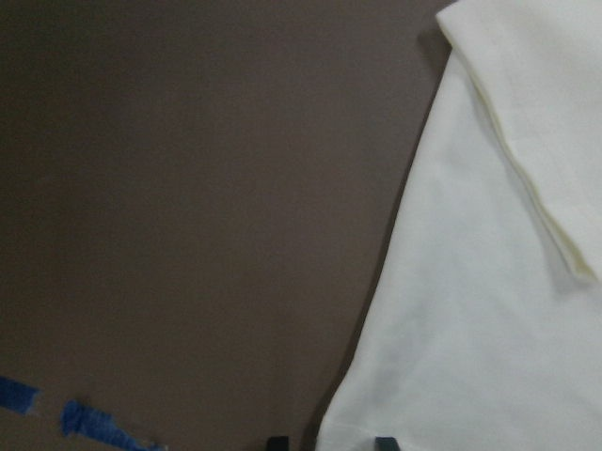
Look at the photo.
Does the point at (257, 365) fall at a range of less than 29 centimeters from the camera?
yes
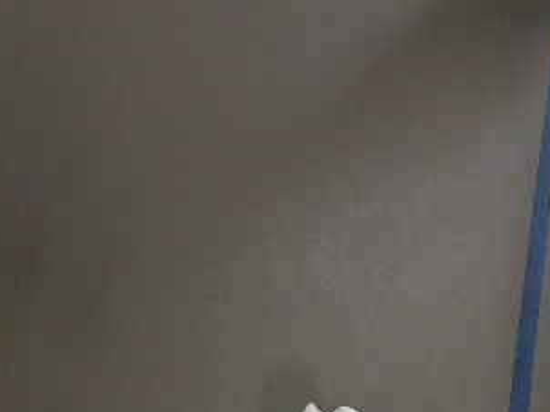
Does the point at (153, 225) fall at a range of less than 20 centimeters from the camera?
no
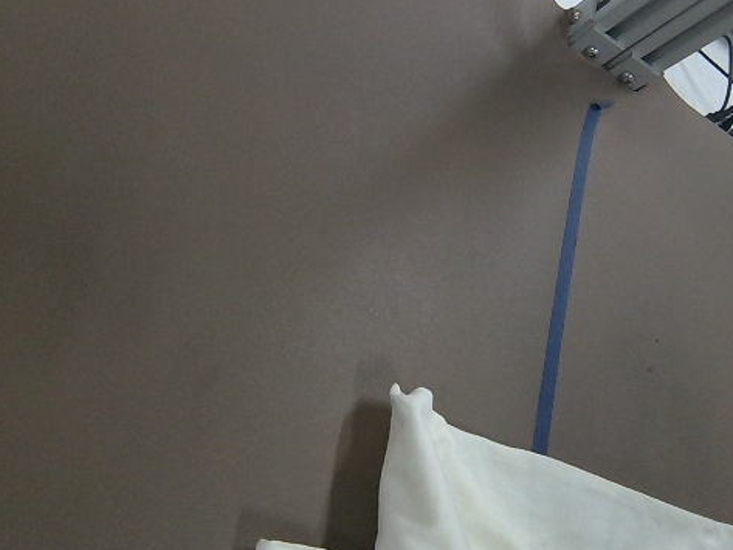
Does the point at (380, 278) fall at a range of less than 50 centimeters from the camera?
yes
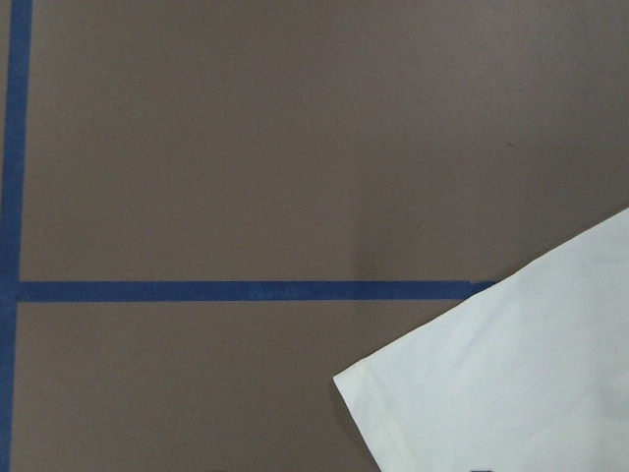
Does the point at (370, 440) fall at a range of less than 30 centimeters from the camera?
yes
